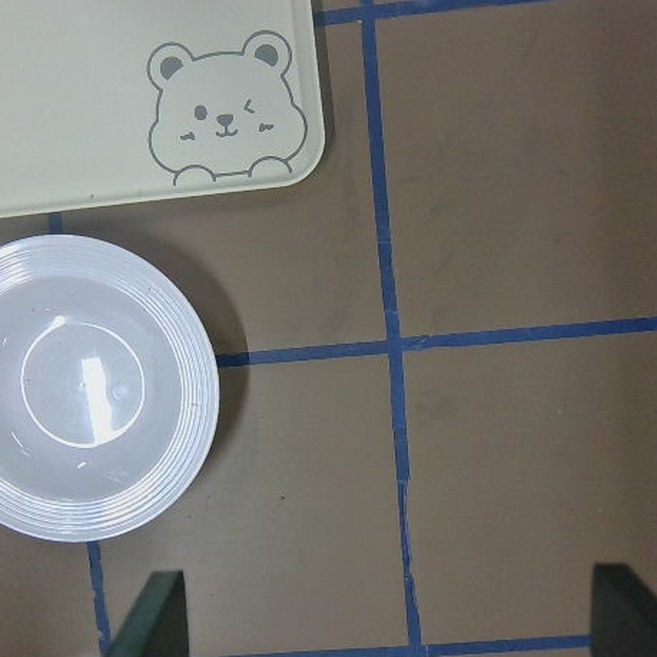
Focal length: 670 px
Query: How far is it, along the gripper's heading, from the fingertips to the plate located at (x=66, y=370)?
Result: 13.5 inches
